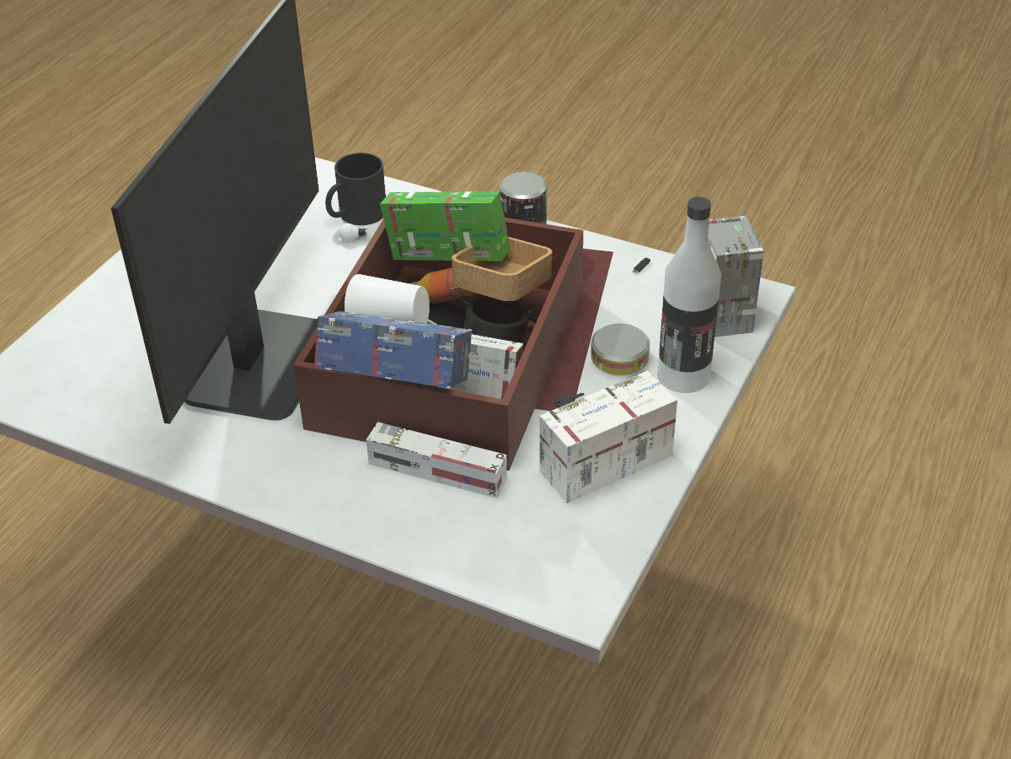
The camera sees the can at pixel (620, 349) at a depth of 2.02 m.
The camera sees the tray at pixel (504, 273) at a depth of 1.97 m.
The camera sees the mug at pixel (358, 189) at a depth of 2.27 m.
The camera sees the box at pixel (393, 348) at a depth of 1.84 m.
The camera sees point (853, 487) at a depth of 2.72 m.
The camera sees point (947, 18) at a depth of 4.13 m.
